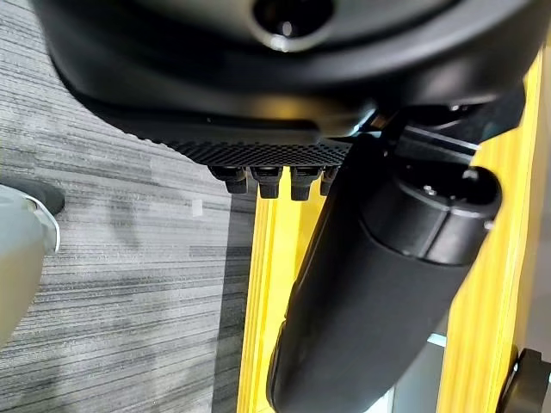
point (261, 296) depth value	57.6 centimeters.
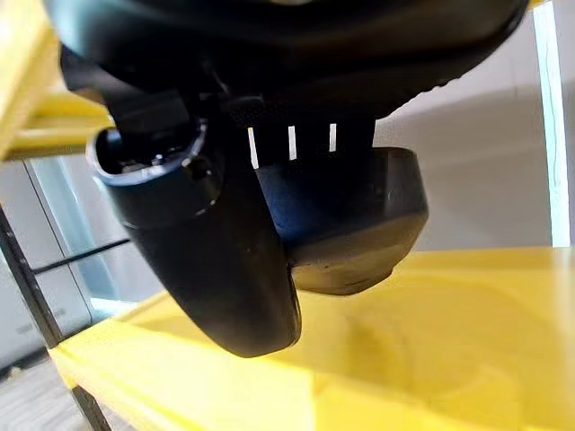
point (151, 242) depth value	6.1 centimeters.
